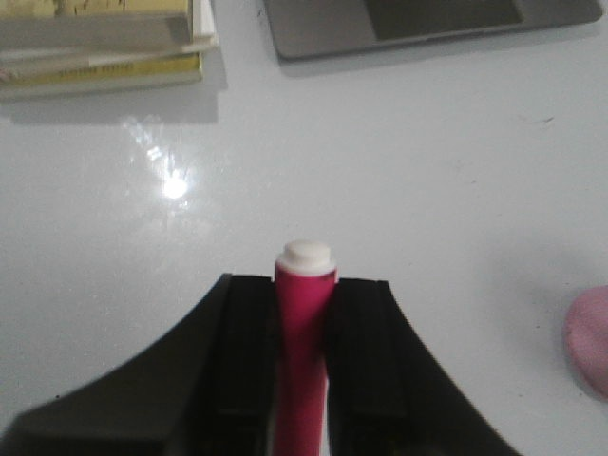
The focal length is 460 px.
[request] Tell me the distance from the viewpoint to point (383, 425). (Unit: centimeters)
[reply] Around 7.3 centimetres
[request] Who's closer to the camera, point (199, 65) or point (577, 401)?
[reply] Point (577, 401)
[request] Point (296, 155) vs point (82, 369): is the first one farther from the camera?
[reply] Yes
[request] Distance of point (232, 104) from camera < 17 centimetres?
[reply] No
